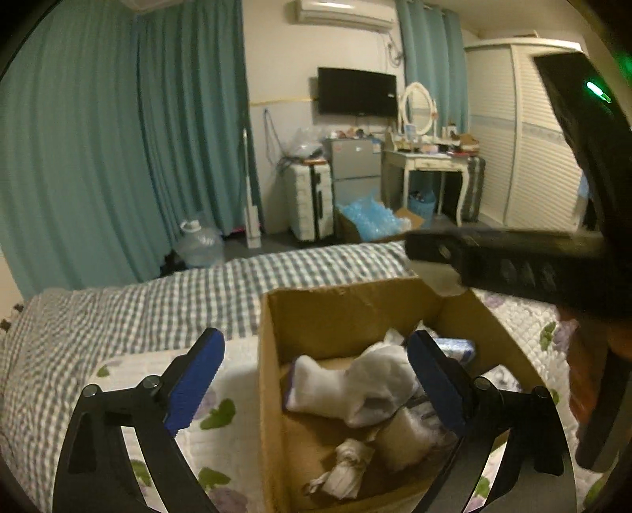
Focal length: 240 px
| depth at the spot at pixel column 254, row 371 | 26 cm |
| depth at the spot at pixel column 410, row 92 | 170 cm |
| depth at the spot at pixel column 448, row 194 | 216 cm |
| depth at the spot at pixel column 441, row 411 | 7 cm |
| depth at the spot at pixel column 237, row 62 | 140 cm |
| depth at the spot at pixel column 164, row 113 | 143 cm |
